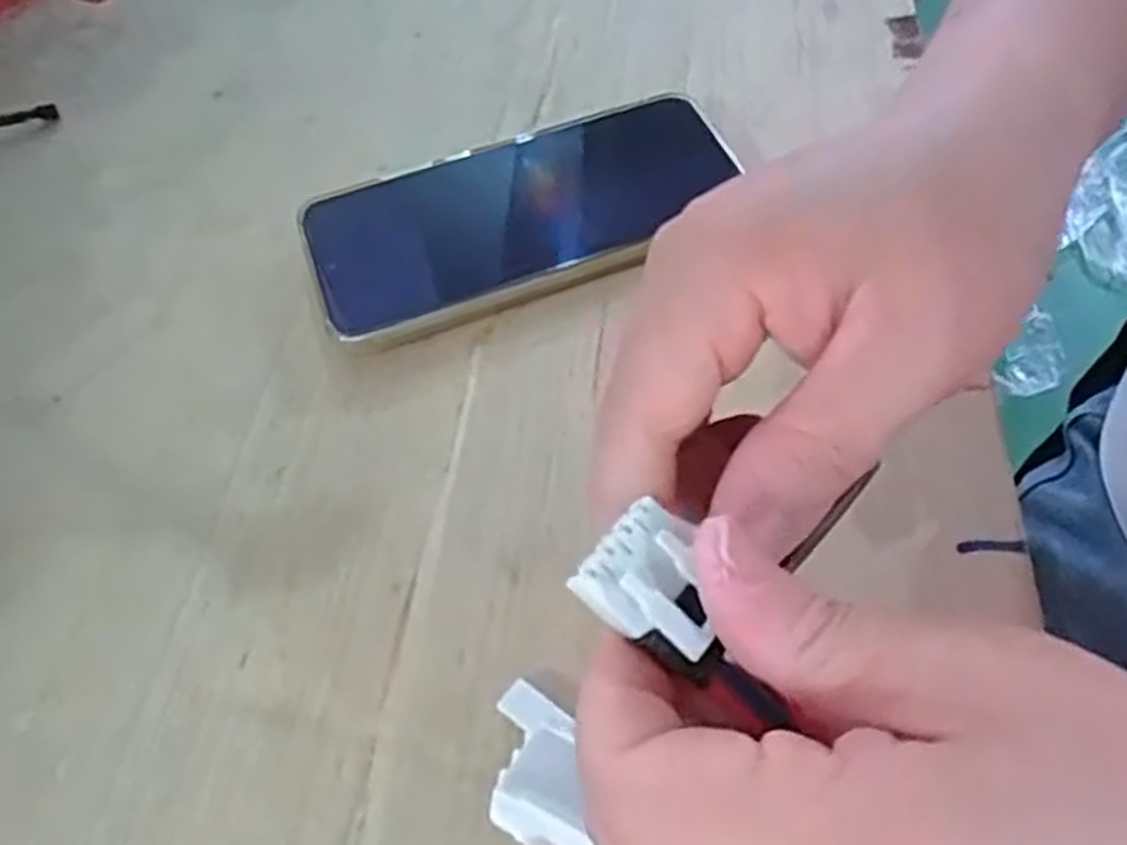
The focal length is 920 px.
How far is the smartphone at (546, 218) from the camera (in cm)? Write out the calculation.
Edge pixels: (315, 283), (730, 153)
Real span parallel to the image plane ≈ 16.4 cm
Span in the image = √((730 − 315)² + (283 − 153)²) = 435 px
Depth = focal length × real span ÷ span in the image = 920 × 16.4 ÷ 435 = 34.7 cm
